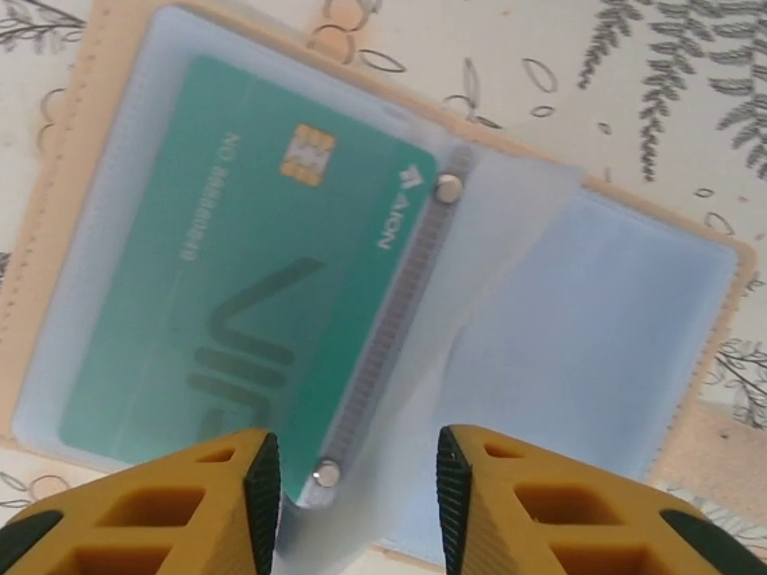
[request] the teal credit card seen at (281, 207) relative to the jaws, all three axes please
Answer in m. Return JSON. Positive means right and up and forward.
[reply] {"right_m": -0.017, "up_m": 0.030, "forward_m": 0.043}
[request] the card holder seen at (669, 309) relative to the jaws, all three axes please
Answer in m. Return JSON. Positive means right and up and forward.
[reply] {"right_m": 0.079, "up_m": 0.002, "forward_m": 0.045}
